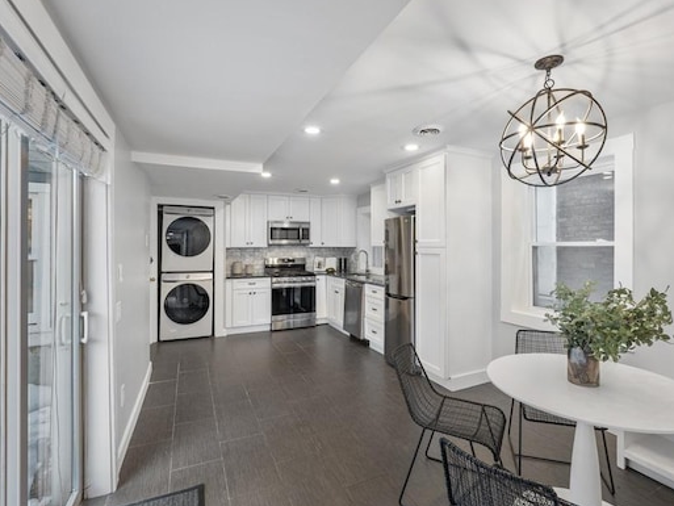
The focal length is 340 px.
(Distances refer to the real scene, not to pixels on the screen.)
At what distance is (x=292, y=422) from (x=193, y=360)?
207cm

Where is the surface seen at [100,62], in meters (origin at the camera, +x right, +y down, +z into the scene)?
(-0.98, -0.80, 1.47)

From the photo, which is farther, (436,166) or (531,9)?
(436,166)

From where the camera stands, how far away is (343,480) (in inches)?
82.5

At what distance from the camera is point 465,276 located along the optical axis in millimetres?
3362

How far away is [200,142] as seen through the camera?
2573mm

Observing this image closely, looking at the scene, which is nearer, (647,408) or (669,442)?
(647,408)

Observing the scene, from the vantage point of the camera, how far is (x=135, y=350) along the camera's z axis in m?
3.01

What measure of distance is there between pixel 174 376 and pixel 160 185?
2.14 metres

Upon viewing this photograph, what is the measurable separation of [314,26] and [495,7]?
2.43 ft

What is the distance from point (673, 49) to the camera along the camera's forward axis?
153cm

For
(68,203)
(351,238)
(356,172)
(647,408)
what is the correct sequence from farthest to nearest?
(351,238), (356,172), (68,203), (647,408)

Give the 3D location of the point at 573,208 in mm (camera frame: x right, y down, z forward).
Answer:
(2137, -405, 2945)

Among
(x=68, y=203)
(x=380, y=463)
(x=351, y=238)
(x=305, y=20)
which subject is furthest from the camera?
(x=351, y=238)

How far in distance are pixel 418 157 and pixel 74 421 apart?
337cm

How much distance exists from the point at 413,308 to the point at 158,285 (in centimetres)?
368

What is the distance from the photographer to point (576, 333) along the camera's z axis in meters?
1.56

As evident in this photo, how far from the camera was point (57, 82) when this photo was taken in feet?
4.18

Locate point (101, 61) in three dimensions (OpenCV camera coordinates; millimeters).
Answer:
(-972, -801, 1461)

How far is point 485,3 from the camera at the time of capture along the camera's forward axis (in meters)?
1.27

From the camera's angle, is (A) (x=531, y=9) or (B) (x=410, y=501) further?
(B) (x=410, y=501)

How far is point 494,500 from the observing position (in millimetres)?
1106

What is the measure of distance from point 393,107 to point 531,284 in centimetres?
226
